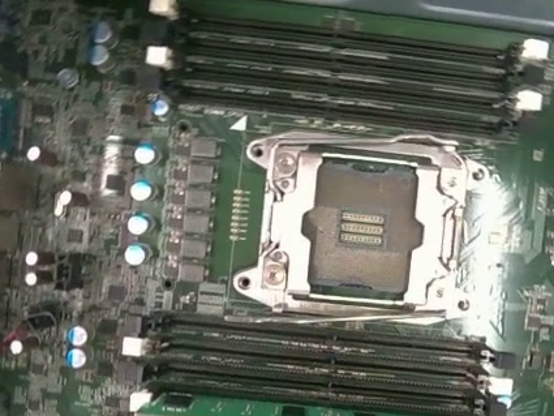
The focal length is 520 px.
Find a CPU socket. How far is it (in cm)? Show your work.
Pixel: (361, 214)
Edge pixels: (262, 222), (463, 228)
Size in the image = √((463 − 262)² + (228 − 222)²) = 201 px
Real size ≈ 8.5 cm
Depth = focal length × real size ÷ size in the image = 520 × 8.5 ÷ 201 = 22.0 cm
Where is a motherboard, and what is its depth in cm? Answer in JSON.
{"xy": [278, 222], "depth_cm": 21.6}
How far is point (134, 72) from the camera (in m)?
0.217
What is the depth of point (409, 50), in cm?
21.7
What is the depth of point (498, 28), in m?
0.220
